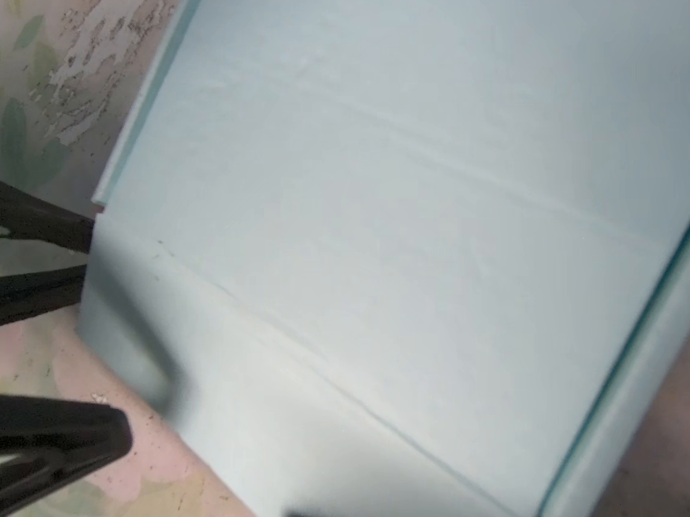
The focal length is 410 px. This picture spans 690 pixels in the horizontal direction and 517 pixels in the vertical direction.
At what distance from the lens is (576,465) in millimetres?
61

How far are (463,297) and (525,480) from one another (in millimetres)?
33

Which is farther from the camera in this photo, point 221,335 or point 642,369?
point 221,335

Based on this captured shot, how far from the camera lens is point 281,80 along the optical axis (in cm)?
11.5

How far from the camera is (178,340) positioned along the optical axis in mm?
119

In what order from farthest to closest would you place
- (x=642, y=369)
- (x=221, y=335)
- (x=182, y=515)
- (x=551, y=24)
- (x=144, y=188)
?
(x=182, y=515) > (x=144, y=188) > (x=221, y=335) > (x=551, y=24) > (x=642, y=369)

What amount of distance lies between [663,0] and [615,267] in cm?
4.7

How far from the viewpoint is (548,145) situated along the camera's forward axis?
3.05 inches

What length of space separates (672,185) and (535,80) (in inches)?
1.29

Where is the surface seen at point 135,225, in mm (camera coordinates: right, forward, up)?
(-59, 131, 8)

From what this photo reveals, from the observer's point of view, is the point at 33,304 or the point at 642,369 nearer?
the point at 642,369

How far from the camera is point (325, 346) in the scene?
0.301ft

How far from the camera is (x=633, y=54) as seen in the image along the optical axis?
0.073m

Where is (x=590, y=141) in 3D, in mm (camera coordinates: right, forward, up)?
(47, 74, 21)

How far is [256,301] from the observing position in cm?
10.4

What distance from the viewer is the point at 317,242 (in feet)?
0.325

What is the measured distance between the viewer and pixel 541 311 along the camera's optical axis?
2.76 inches

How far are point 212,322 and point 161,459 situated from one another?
0.086m

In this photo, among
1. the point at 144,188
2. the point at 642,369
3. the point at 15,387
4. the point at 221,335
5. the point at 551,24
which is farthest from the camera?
the point at 15,387

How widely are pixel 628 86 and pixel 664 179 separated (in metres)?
0.019

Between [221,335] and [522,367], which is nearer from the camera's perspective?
[522,367]

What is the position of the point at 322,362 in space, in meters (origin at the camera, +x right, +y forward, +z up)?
(-0.004, 0.091, -0.022)

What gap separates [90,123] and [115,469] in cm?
15.7
